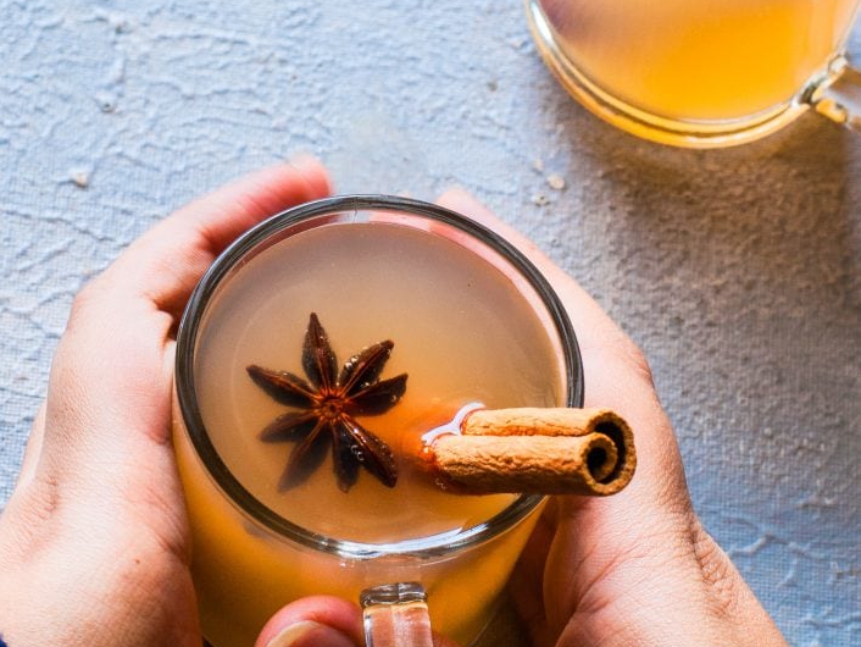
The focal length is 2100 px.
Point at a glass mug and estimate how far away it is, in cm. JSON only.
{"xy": [364, 515], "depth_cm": 40.5}
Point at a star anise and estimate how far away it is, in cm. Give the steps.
Pixel: (333, 410)
Edges: (315, 314), (344, 490)
Apparent size = √((344 − 315)² + (490 − 314)²) = 178 px
True size ≈ 3.5 cm
Depth = focal length × true size ÷ apparent size = 2100 × 3.5 ÷ 178 = 41.3 cm
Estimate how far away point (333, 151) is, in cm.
53.6
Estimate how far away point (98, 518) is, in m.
0.430
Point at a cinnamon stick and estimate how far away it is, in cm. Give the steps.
Pixel: (534, 451)
Edges: (425, 453), (634, 451)
Apparent size = √((634 − 425)² + (453 − 451)²) = 209 px
True size ≈ 3.7 cm
Depth = focal length × true size ÷ apparent size = 2100 × 3.7 ÷ 209 = 37.2 cm
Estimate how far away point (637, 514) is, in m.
0.453
